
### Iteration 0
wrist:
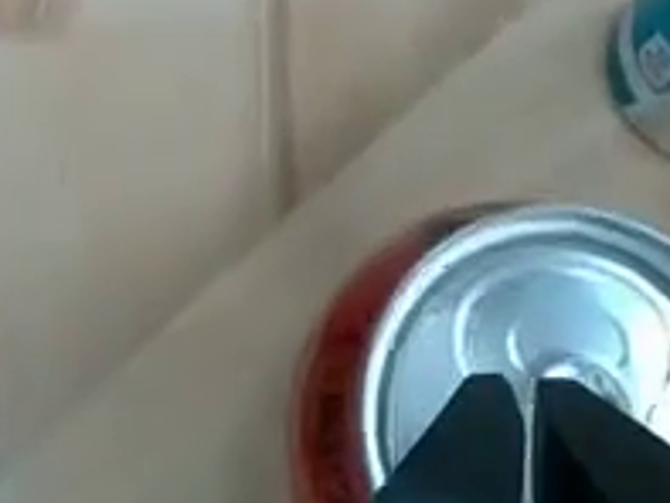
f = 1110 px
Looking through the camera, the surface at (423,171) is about 10.7 inches away.
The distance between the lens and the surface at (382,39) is 13.0 inches.
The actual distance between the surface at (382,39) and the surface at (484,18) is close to 1.3 inches.

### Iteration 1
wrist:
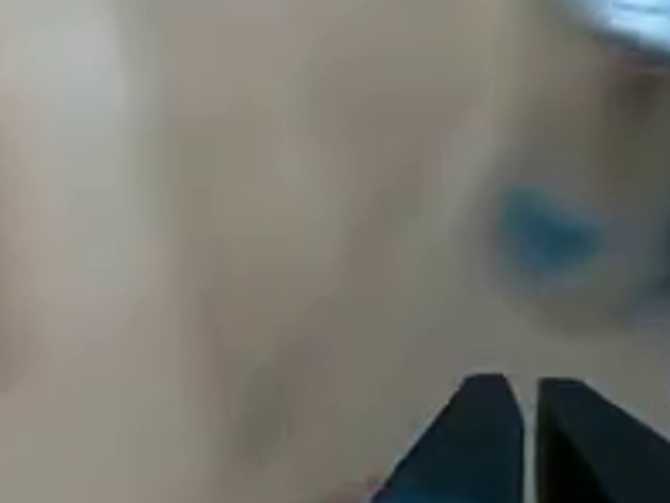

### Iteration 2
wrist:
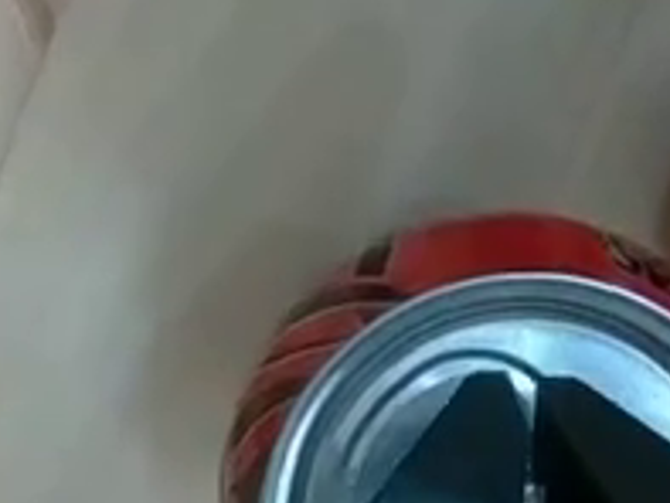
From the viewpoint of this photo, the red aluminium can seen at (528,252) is 4.8 inches away.
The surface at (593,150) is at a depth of 9.1 inches.

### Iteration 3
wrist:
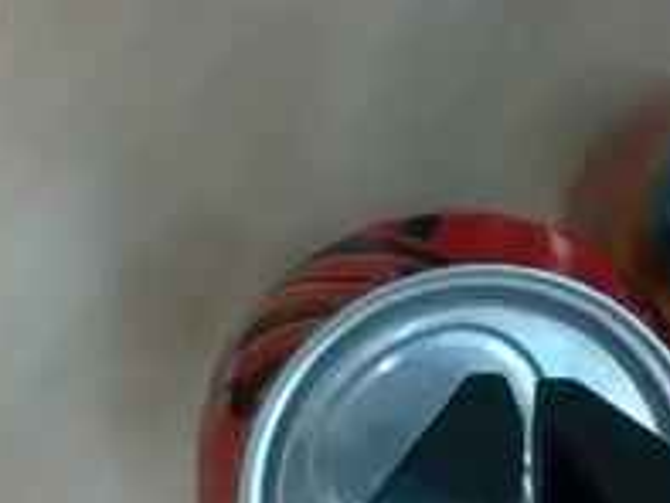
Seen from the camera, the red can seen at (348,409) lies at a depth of 4.8 inches.
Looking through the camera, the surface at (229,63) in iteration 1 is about 14.6 inches away.
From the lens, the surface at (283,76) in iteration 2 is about 9.2 inches away.
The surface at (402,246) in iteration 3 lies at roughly 5.1 inches from the camera.
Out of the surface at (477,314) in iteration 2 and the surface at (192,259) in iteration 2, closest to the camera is the surface at (477,314) in iteration 2.
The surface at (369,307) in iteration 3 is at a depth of 4.8 inches.
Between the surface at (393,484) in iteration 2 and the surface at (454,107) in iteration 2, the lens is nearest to the surface at (393,484) in iteration 2.
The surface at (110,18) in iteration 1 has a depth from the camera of 15.0 inches.
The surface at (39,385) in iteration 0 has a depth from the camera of 11.3 inches.
